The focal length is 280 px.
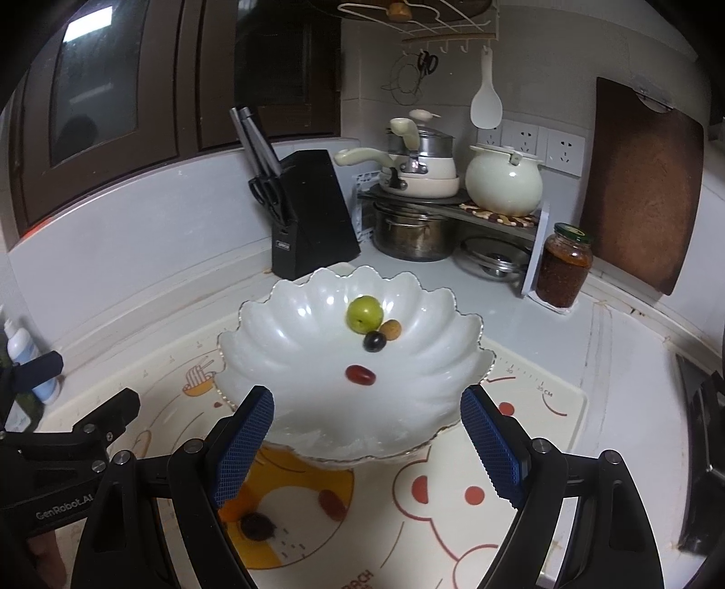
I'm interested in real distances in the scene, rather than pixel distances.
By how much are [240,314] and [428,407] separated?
0.237 metres

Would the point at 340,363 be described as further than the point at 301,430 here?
Yes

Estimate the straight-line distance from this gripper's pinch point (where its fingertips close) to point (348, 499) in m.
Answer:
0.148

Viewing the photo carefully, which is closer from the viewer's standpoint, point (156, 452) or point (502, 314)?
point (156, 452)

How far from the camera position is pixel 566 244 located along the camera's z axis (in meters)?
0.389

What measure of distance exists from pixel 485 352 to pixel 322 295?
0.227m

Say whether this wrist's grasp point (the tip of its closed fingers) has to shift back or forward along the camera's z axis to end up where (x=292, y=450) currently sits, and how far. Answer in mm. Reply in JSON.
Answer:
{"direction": "forward", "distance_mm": 54}

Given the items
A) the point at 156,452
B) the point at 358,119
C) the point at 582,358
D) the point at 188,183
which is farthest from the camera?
the point at 358,119

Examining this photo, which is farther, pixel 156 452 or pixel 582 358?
pixel 582 358

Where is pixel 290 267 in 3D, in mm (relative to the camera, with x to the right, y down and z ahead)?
(-137, -80, 487)

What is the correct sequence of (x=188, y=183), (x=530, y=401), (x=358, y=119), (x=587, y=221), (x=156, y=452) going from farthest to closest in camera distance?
(x=358, y=119) → (x=587, y=221) → (x=188, y=183) → (x=530, y=401) → (x=156, y=452)

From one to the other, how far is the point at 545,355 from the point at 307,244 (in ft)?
1.397

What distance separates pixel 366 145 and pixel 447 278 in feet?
1.269

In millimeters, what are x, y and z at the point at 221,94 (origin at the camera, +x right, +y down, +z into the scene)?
(-281, -422, 363)

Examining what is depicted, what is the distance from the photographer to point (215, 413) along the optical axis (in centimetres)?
26.9

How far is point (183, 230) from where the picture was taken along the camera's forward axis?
1.305ft

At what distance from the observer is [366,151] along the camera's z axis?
0.409 meters

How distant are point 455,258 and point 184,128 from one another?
0.634 meters

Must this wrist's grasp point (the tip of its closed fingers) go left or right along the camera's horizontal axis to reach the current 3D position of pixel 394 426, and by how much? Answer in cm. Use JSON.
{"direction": "right", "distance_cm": 2.6}

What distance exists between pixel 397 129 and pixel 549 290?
0.384 m

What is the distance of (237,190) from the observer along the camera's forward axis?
440mm

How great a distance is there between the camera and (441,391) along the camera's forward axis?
0.933ft

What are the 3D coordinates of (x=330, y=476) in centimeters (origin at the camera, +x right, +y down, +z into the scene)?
(-3.3, 15.1, 22.2)

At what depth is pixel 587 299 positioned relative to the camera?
0.476 metres

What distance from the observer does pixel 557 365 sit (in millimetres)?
330

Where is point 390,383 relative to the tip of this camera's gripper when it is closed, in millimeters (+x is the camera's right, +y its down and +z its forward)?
(25, 43, 177)

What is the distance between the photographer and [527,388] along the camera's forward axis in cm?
30.0
